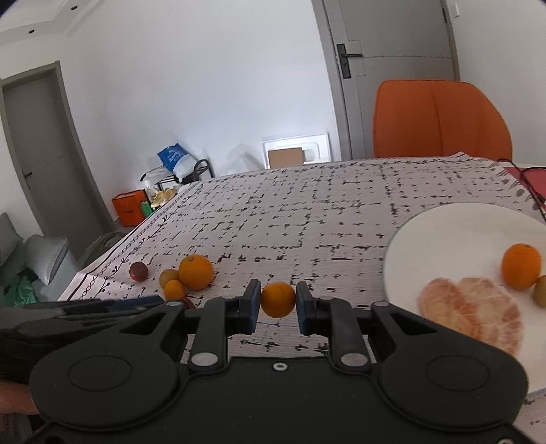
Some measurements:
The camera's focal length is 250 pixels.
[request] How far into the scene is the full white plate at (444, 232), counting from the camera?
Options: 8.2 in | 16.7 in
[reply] 8.2 in
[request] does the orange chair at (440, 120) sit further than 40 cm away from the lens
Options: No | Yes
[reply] Yes
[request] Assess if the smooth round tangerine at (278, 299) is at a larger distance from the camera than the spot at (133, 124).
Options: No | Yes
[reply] No
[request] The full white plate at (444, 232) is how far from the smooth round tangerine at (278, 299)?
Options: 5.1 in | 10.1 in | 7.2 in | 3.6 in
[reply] 7.2 in
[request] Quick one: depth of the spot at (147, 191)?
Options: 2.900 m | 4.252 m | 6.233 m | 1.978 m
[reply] 1.978 m
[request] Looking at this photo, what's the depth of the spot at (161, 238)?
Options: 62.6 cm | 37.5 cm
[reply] 37.5 cm
